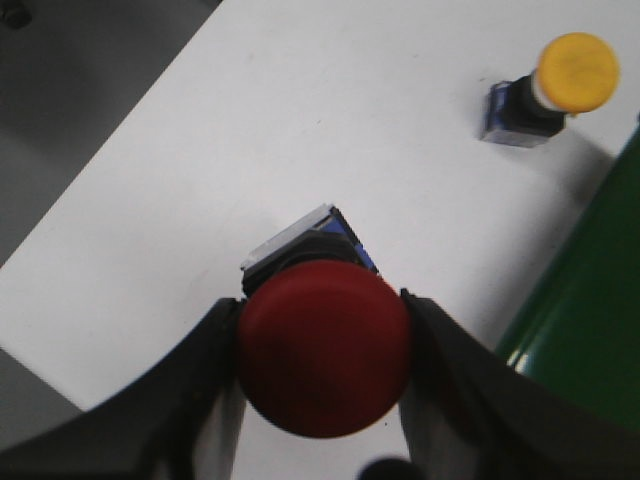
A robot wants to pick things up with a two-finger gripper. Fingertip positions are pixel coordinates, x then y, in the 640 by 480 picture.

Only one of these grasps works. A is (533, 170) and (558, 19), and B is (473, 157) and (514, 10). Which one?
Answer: A

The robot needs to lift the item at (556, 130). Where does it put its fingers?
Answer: [[510, 50], [585, 140]]

